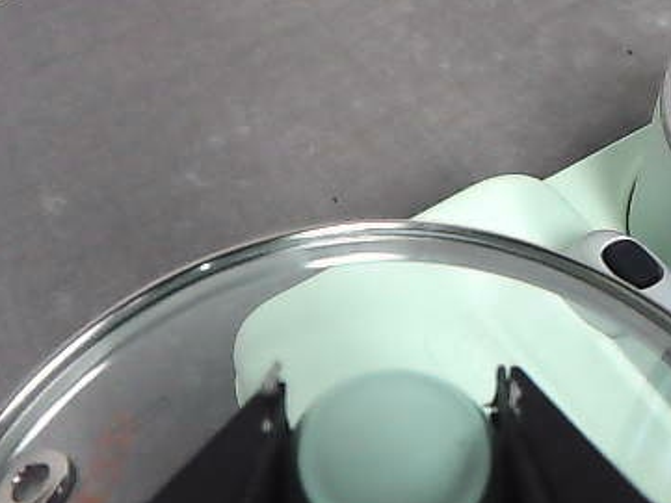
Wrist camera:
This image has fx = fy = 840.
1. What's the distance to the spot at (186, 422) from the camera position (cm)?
17.3
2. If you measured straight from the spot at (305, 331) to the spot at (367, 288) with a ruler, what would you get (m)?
0.017
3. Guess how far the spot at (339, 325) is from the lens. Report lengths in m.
0.188
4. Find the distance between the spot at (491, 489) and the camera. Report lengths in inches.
4.3
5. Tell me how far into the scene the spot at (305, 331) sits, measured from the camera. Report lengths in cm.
18.6
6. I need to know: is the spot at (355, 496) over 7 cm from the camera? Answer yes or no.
Yes
